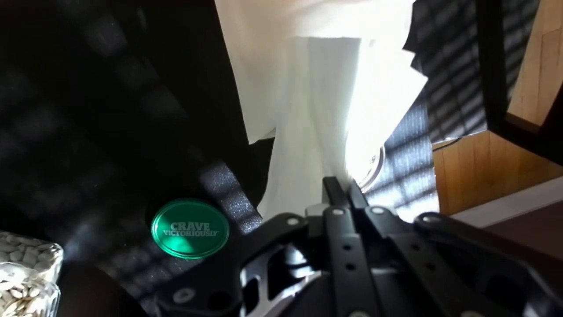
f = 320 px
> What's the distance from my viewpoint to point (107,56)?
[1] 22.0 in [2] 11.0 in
2
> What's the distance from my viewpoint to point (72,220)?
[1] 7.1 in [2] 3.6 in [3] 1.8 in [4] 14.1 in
4
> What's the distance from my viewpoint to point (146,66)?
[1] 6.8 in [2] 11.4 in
2
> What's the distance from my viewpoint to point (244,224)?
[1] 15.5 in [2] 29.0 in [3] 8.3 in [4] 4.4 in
1
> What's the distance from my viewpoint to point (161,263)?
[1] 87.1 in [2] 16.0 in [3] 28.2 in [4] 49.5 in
2
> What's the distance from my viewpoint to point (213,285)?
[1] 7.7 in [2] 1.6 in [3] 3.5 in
3
